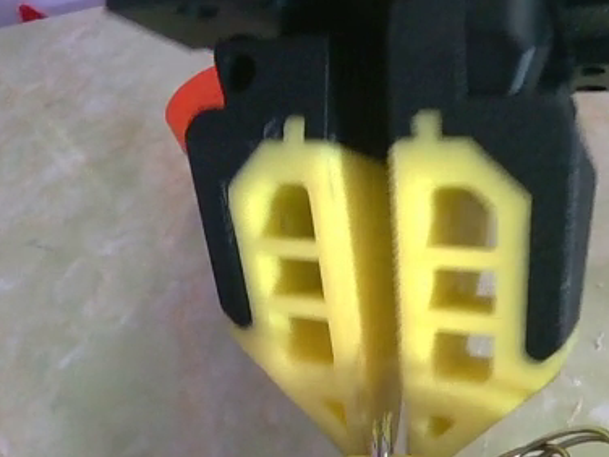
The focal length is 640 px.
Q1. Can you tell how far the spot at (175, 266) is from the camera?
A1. 36.8 centimeters

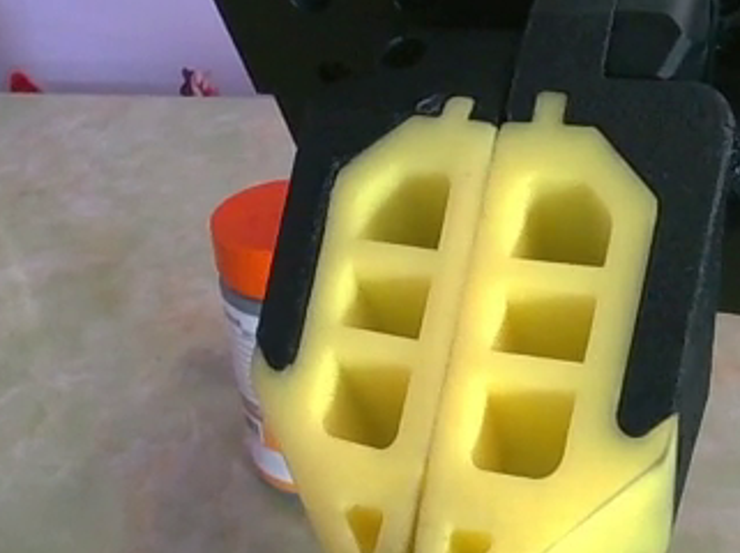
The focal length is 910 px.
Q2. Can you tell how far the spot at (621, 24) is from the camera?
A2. 10.9 centimeters

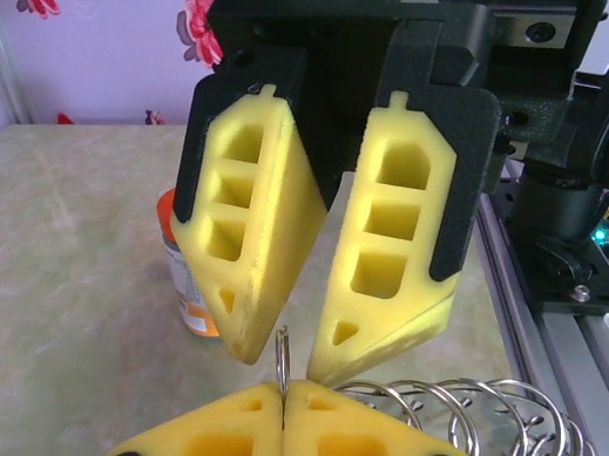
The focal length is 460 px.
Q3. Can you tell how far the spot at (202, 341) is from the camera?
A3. 34.1 centimeters

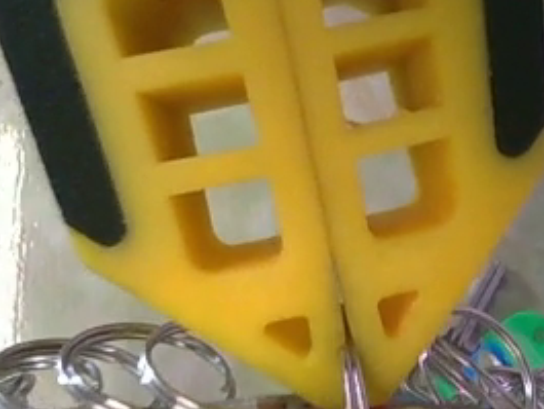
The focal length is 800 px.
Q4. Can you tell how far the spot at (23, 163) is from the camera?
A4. 28.2 centimeters

